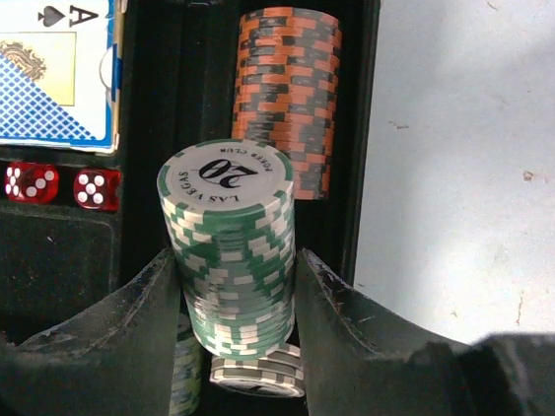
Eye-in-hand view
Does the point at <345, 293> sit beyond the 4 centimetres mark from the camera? Yes
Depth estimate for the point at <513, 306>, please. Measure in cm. Approximately 20 centimetres
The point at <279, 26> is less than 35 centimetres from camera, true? Yes
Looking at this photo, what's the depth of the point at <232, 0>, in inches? Approximately 7 inches
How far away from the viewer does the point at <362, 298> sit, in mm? Approximately 99 millimetres
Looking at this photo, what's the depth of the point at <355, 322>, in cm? Approximately 8 centimetres
